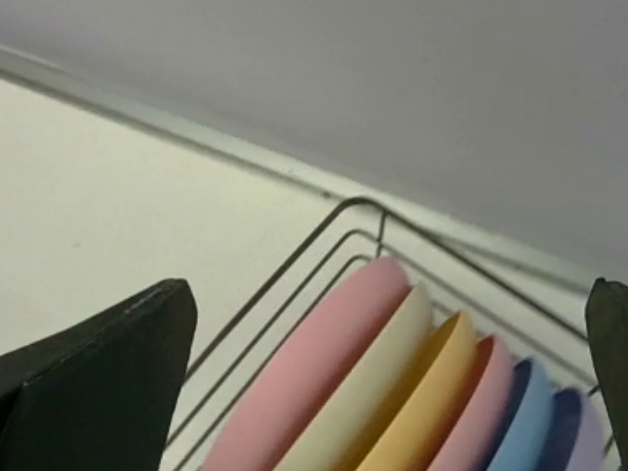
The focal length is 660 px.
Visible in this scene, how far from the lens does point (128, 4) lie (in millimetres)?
554

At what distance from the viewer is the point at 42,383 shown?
0.093 meters

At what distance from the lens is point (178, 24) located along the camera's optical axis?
547mm

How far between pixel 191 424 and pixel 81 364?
17.07 inches

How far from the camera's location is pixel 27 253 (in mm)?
591

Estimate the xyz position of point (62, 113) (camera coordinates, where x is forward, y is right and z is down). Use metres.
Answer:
(0.662, -0.242, -0.119)

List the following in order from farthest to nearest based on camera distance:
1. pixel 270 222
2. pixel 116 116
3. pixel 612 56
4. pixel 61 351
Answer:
pixel 116 116 → pixel 270 222 → pixel 612 56 → pixel 61 351

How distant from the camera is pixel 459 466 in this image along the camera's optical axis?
30.0 cm

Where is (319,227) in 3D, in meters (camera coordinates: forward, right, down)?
(0.589, 0.006, -0.008)

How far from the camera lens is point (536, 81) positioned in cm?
41.9

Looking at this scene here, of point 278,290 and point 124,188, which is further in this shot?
point 124,188

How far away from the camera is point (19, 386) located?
0.296 ft

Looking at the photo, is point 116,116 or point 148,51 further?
point 116,116

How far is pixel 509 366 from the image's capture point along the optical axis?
1.149ft

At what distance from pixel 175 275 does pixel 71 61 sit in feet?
0.866

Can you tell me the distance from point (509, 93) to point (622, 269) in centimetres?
21.9

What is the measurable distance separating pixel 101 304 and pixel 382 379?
314 millimetres

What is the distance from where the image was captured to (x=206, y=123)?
646mm

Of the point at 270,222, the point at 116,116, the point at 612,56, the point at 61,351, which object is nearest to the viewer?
the point at 61,351

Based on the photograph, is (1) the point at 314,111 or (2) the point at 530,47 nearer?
(2) the point at 530,47

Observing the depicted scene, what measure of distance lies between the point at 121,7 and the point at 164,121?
0.124 m

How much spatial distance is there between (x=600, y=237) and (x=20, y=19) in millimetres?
576

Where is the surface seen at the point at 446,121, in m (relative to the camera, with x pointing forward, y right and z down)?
(0.498, 0.102, -0.088)
